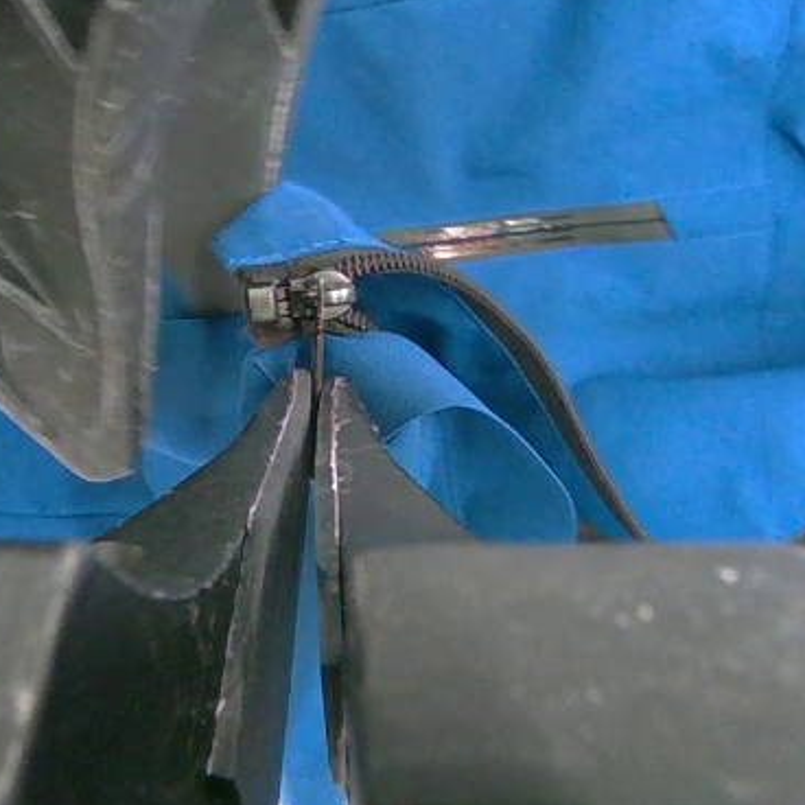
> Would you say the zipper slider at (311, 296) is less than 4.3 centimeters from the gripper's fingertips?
Yes.
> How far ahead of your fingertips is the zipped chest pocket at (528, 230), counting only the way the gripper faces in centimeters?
14.6
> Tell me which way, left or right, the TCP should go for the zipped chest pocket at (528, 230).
right
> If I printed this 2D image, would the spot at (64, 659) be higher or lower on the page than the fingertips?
Lower.
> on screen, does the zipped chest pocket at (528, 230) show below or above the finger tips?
Above.
